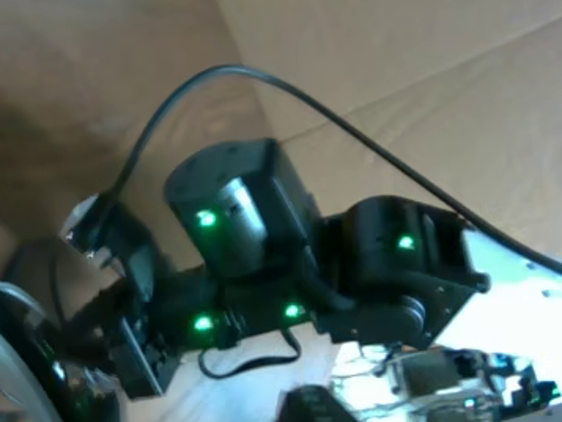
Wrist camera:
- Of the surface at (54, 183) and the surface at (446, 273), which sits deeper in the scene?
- Probably the surface at (54, 183).
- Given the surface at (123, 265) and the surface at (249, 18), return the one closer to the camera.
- That's the surface at (123, 265).
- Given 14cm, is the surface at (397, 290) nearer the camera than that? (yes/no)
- No
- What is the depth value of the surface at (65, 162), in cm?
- Approximately 46.4cm.
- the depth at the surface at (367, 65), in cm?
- 94.6cm or so.
